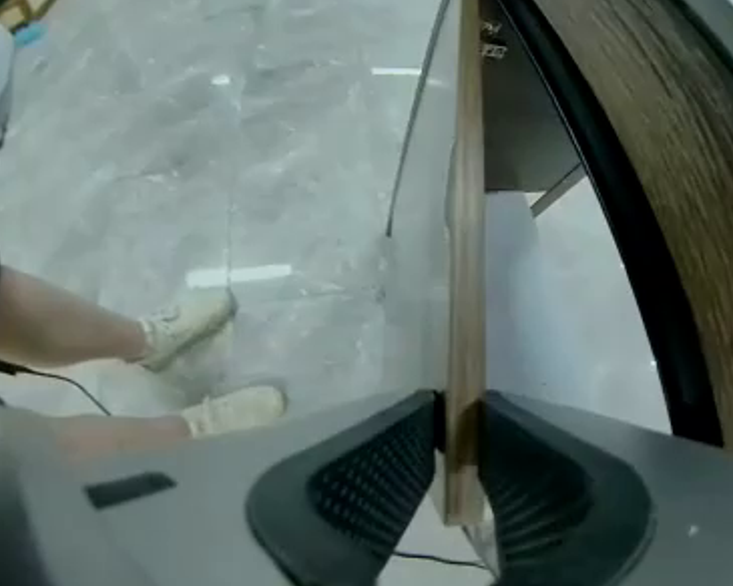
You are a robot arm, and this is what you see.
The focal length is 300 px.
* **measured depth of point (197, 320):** 0.763m
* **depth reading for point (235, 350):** 0.762m
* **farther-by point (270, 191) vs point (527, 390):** 0.311m
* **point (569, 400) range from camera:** 0.522m
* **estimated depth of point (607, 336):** 0.745m
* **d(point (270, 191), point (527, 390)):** 0.808m
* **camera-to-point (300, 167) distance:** 0.857m
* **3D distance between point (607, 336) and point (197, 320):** 1.143m
